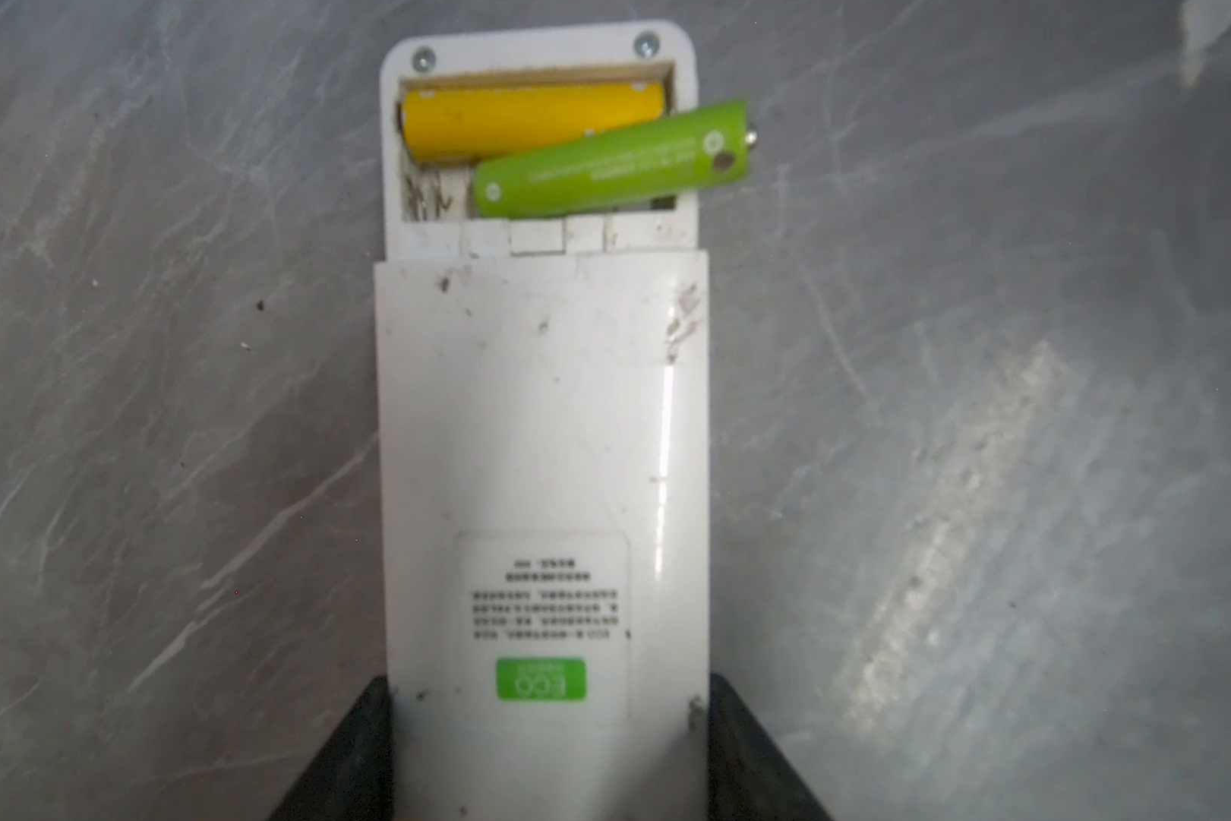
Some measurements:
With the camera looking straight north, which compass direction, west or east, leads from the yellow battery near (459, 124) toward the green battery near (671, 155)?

east

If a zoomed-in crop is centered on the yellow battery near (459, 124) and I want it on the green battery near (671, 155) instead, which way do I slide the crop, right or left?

right

